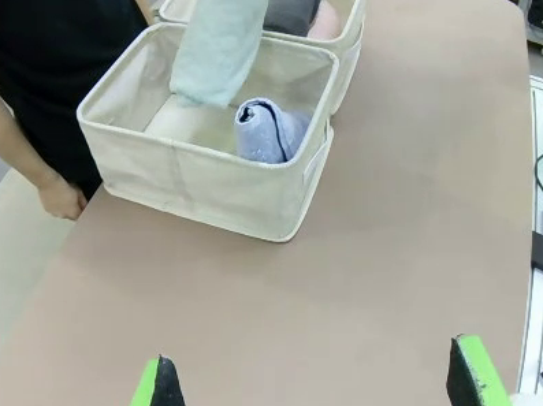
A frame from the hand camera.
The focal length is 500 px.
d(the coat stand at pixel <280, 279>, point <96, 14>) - Not in frame
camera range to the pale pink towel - 797 millimeters
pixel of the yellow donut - Can't see any yellow donut
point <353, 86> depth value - 785 millimeters
